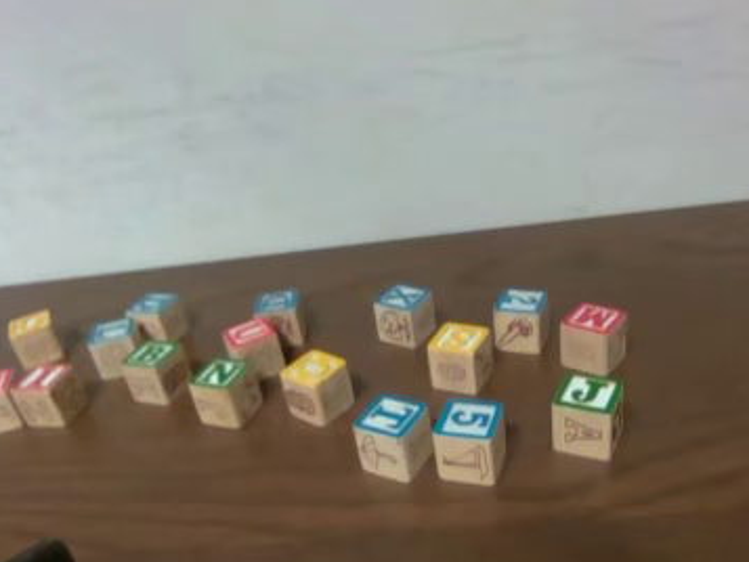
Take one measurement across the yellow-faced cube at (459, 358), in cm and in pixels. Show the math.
True span ≈ 3.7 cm
Endpoints: (429, 358), (491, 358)
Span in the image = 491 - 429 = 62 px
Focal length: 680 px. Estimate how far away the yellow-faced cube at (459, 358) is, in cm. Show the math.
Depth = focal length · true span / span in the image = 680 · 3.7 / 62 = 40.6 cm
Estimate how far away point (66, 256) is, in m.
0.645
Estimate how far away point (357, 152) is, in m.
0.577
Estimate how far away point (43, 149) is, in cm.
59.0
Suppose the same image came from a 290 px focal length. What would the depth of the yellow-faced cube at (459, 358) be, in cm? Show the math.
Depth = focal length · true span / span in the image = 290 · 3.7 / 62 = 17.3 cm
